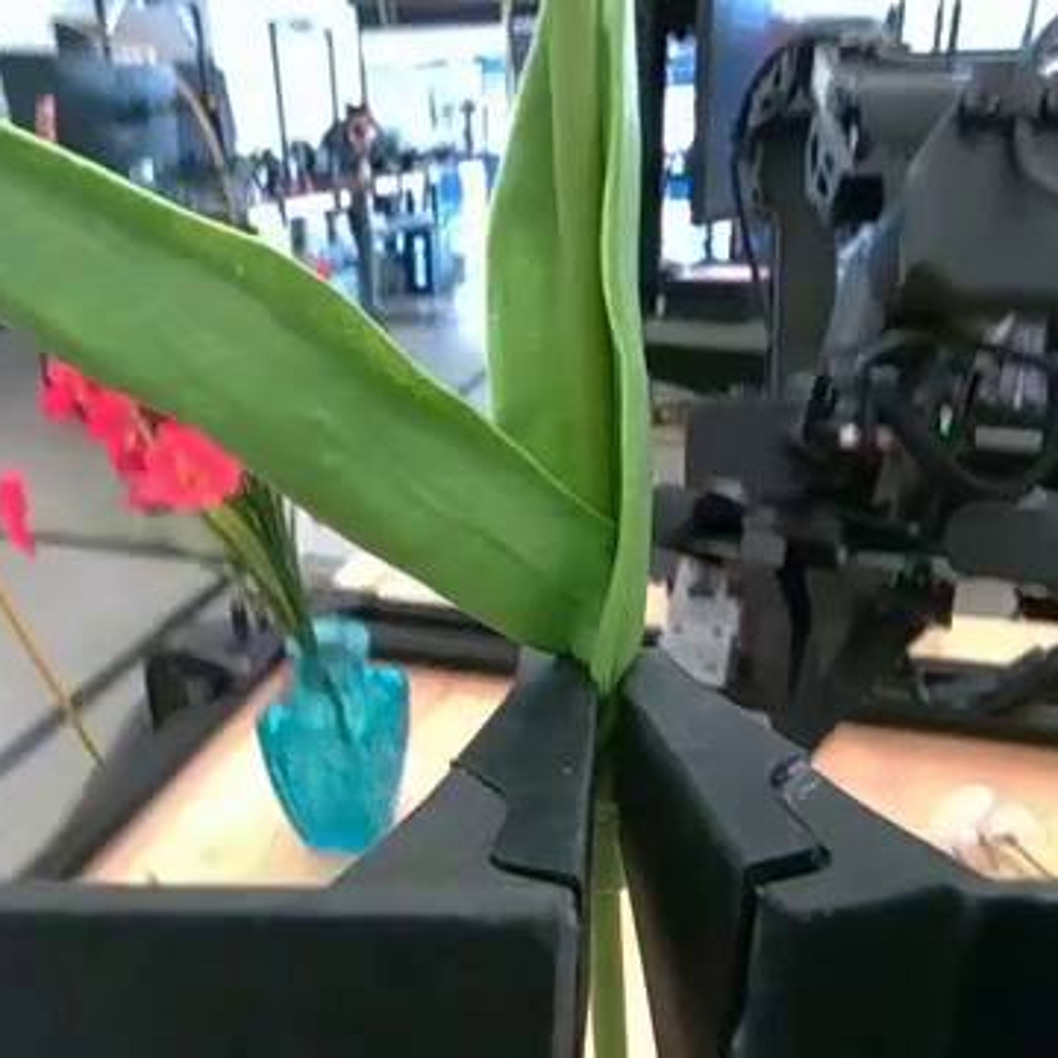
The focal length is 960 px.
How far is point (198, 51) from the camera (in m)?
4.805
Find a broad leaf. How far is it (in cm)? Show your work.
Location: (157, 295)
Edge pixels: (86, 371), (181, 212)
Apparent size = √((181 − 86)² + (371 − 212)²) = 185 px
Real size ≈ 2.0 cm
Distance = focal length × real size / apparent size = 960 × 2.0 / 185 = 10.4 cm
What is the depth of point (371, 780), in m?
0.521
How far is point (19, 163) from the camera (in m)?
0.102
